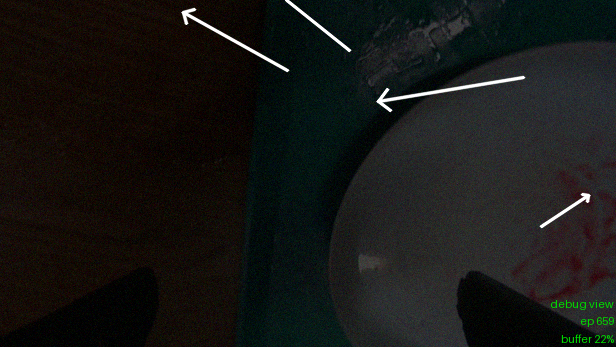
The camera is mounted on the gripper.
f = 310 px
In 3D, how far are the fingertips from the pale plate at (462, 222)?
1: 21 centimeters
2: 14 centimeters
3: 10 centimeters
3
